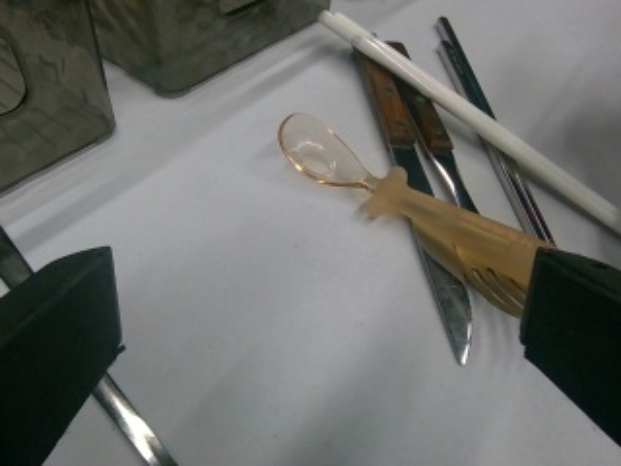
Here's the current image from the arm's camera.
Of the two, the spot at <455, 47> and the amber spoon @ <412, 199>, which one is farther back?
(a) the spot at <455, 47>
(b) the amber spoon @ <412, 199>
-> a
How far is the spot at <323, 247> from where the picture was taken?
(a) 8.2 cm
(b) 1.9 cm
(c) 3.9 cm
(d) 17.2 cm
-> d
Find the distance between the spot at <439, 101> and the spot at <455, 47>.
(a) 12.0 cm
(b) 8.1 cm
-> b
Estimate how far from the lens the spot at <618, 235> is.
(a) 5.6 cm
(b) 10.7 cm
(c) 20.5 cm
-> c
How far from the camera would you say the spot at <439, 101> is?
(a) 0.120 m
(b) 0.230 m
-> b
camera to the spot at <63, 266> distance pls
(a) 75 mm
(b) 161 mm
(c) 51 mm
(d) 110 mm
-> a
